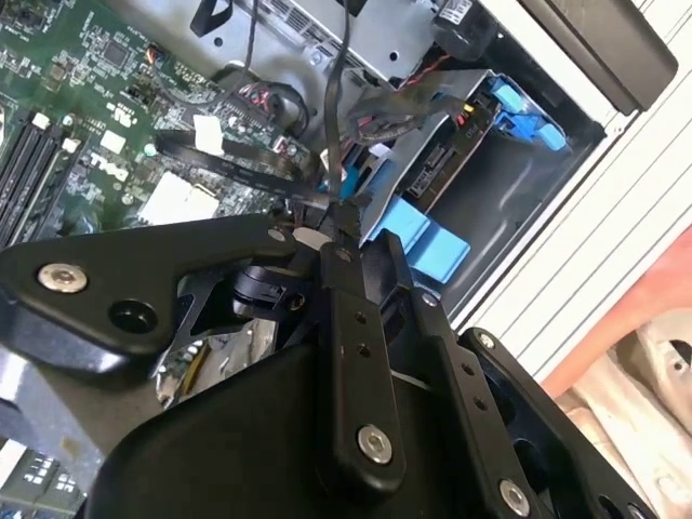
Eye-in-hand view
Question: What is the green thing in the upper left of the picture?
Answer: a circuit board

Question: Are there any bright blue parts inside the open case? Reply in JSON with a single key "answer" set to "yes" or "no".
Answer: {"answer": "yes"}

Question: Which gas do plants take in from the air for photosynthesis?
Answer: carbon dioxide

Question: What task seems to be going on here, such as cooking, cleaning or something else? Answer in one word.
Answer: disassembly

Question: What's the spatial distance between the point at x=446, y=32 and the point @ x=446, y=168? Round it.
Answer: roughly 7 cm

